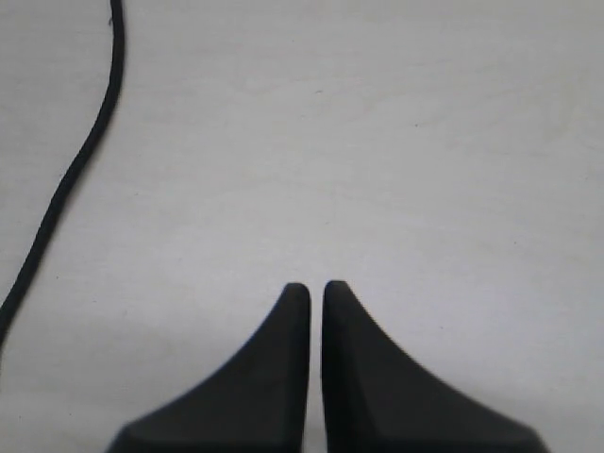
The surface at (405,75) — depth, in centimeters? The distance between the lens and the surface at (405,75) is 27.7 centimeters.
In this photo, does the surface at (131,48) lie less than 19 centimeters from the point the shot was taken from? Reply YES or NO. NO
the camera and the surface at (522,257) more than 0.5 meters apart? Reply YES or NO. NO
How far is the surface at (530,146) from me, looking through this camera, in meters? From the lens, the surface at (530,146) is about 0.261 meters away.
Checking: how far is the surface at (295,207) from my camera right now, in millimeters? The depth of the surface at (295,207) is 257 millimeters.
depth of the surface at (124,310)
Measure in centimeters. From the lens, the surface at (124,310) is about 24.6 centimeters away.
